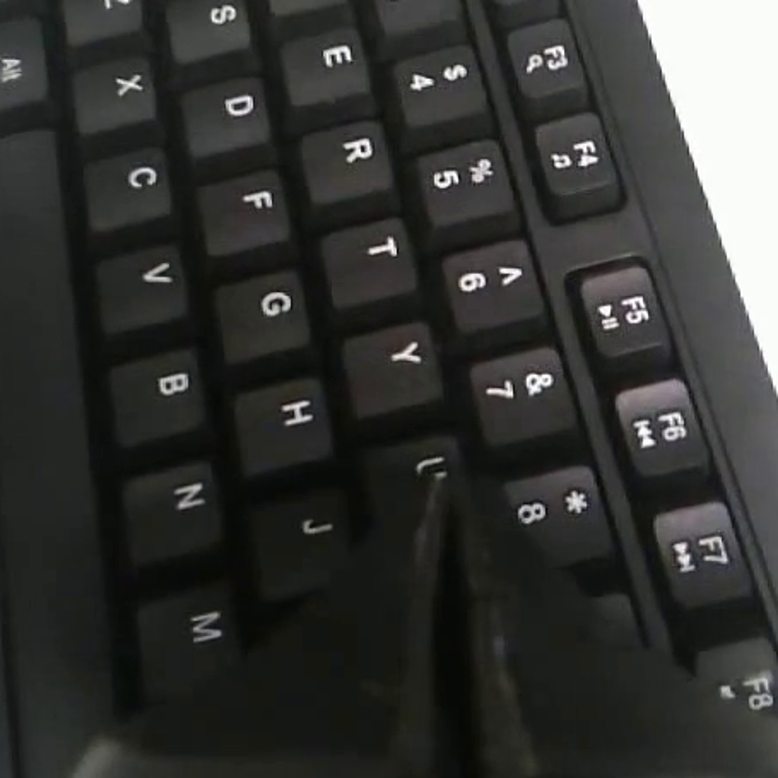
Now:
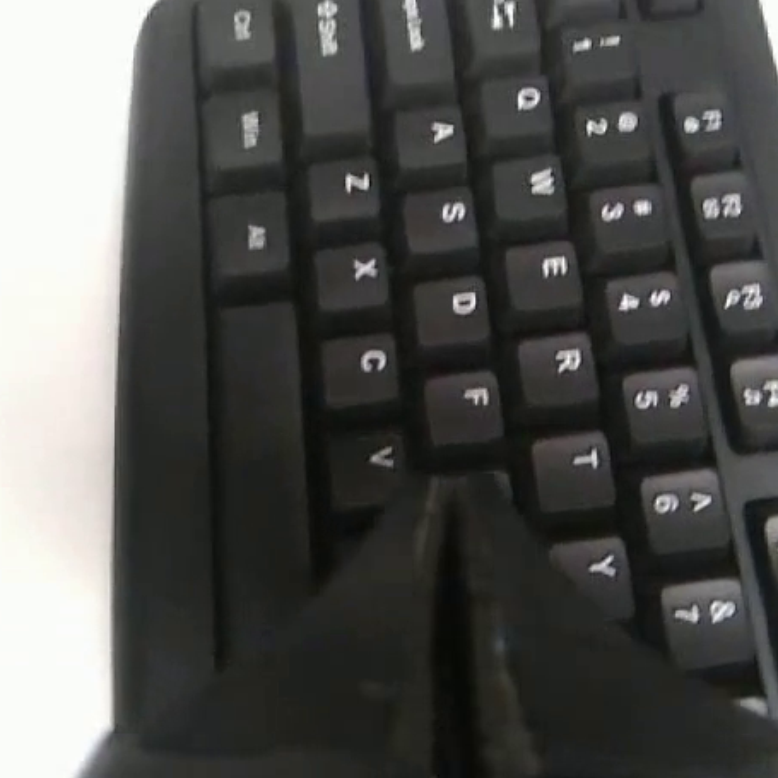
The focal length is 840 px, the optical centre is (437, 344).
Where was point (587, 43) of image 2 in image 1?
out of view
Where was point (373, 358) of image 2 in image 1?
[143, 177]
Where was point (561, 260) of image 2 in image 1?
[344, 47]
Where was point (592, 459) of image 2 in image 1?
[388, 250]
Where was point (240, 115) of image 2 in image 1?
out of view
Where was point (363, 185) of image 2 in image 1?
[123, 1]
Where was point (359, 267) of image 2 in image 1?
[123, 84]
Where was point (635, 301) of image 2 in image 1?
[427, 79]
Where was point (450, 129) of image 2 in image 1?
out of view
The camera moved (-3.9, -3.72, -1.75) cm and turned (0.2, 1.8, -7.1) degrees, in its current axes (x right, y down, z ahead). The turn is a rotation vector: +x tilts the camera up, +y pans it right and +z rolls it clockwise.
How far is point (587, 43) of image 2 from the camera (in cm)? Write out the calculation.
In image 1: out of view, so can't triangulate
Estimated depth ≈ 17.9 cm
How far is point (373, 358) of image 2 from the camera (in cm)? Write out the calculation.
In image 1: (143, 177)
Lens distortion: small
Corrected for the turn = (143, 177) rotated by (-0.2, -1.8, 7.1) degrees = (136, 141)
Parallax in x = 136 − 373 = -237 px
Pixels from centre = 136 − 437 = -301 px
Depth = (focal length × move right − pixels from centre × move ahead) / parallax = (840 × (-3.9) − (-301) × (-1.75)) / (-237) = (-3276 − 526.75) / (-237) = -3802.75 / (-237) = 16.0 cm
